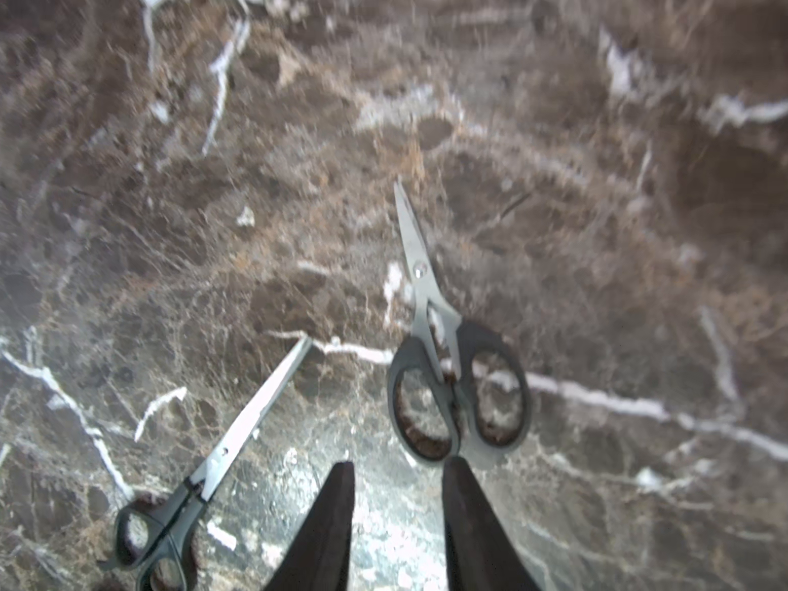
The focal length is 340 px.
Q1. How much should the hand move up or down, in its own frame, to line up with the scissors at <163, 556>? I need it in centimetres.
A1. 10.0 cm down

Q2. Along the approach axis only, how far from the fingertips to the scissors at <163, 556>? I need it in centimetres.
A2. around 3.3 cm

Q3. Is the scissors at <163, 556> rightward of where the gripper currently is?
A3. nope

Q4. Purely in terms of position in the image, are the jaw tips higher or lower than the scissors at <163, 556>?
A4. higher

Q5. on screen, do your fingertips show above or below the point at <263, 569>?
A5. above

